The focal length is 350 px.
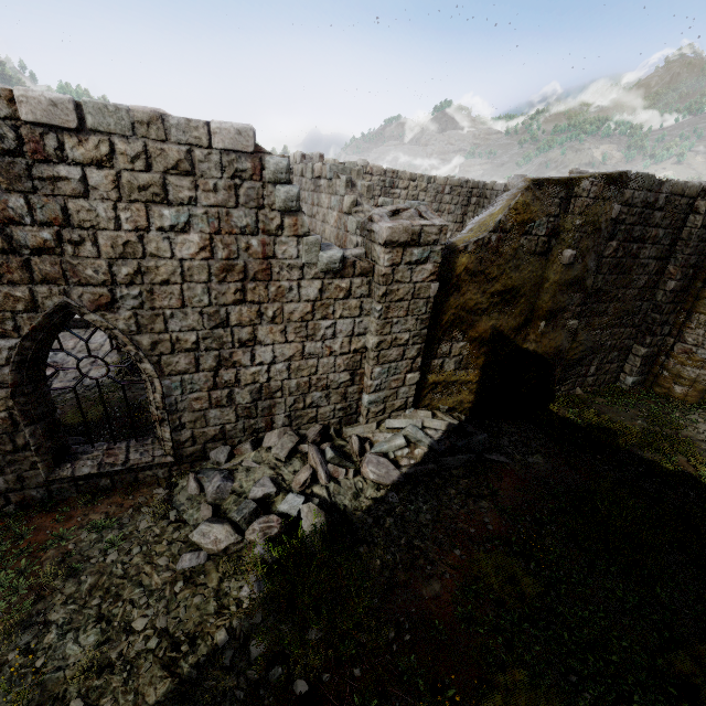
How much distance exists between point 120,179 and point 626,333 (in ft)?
44.5

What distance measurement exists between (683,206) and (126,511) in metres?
15.2

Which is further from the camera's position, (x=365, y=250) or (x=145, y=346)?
(x=365, y=250)

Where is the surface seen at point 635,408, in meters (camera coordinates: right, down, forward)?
(8.62, 1.70, 10.75)

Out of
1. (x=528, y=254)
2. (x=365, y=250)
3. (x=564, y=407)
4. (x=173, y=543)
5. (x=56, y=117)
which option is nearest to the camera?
(x=56, y=117)

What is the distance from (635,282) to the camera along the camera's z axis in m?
10.3

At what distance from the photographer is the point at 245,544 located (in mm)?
5379

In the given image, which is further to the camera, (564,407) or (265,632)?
(564,407)

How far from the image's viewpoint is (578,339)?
10.4 meters

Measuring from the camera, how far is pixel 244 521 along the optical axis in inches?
231

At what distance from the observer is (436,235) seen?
6.70 m

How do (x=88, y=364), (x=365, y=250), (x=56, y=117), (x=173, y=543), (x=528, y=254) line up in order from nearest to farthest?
(x=56, y=117) → (x=173, y=543) → (x=365, y=250) → (x=528, y=254) → (x=88, y=364)

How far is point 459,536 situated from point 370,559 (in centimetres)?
167

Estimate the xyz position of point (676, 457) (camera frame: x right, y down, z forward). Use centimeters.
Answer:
(777, 250, 848)

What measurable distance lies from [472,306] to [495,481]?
389 cm

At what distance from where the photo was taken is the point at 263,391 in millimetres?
7227

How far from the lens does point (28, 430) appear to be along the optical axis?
19.4 feet

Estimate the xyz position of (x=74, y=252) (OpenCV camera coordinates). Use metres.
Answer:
(-4.08, -1.48, 5.18)

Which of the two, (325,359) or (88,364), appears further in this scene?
(88,364)

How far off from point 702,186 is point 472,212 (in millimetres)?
9499

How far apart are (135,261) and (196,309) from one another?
114 centimetres

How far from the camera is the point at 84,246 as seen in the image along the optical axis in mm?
5191

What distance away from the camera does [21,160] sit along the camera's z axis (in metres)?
4.57
